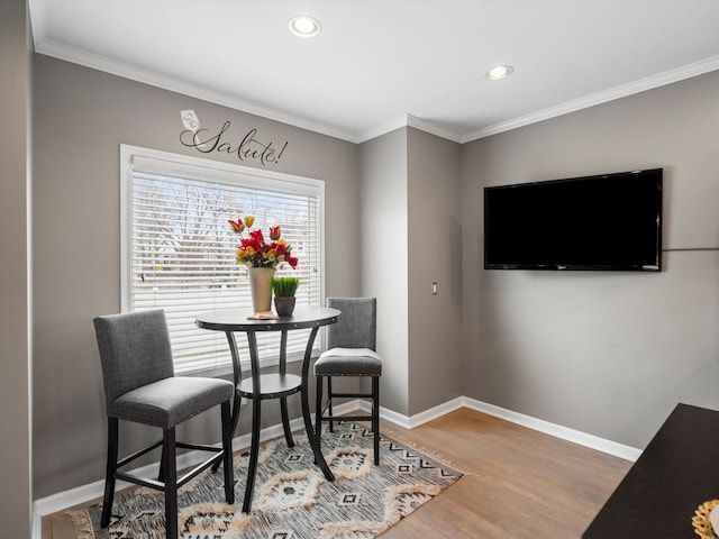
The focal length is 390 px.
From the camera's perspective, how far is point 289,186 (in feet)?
10.7

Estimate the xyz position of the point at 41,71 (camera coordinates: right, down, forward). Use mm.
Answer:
(-1763, -1098, 2162)

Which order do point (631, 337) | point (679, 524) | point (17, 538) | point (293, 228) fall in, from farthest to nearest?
point (293, 228) → point (631, 337) → point (17, 538) → point (679, 524)

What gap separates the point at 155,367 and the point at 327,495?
1.25 m

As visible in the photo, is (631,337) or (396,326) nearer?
(631,337)

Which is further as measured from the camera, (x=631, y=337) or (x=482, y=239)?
(x=482, y=239)

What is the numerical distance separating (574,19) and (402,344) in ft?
8.06

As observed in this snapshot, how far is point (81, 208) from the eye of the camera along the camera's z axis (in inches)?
89.6

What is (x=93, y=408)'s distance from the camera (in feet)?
7.55

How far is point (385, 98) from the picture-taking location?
2.94 m

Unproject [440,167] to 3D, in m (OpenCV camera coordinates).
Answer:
(0.74, -0.93, 3.57)

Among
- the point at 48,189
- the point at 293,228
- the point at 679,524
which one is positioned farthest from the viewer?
the point at 293,228

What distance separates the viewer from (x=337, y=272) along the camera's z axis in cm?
360

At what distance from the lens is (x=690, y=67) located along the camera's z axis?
8.05 ft

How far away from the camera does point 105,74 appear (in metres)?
2.36

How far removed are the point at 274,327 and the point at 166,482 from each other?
0.86 meters

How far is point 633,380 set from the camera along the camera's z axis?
108 inches

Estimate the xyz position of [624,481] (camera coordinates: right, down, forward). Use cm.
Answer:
(79, 63, 116)

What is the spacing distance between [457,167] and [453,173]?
10 cm

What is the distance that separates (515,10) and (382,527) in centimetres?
271

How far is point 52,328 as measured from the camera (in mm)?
2166

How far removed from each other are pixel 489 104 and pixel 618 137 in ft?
3.09

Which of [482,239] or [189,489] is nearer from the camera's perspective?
[189,489]
